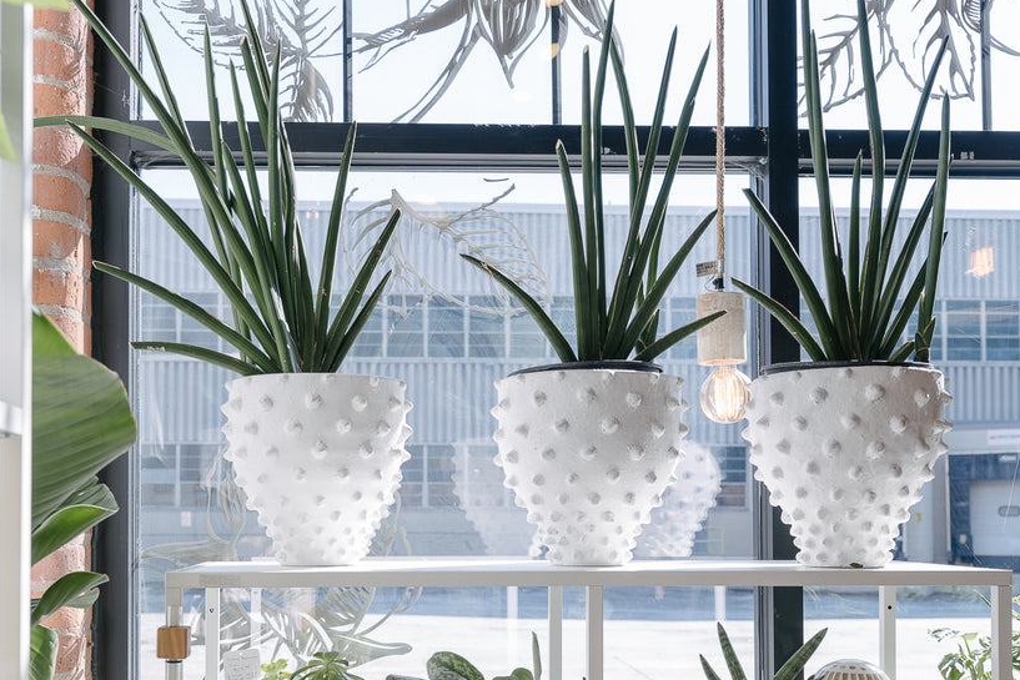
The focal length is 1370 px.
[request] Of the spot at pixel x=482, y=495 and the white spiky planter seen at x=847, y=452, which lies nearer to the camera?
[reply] It's the white spiky planter seen at x=847, y=452.
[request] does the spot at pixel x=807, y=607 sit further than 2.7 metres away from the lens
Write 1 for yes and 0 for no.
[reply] 0
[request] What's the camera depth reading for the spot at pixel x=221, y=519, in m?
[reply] 1.99 metres.
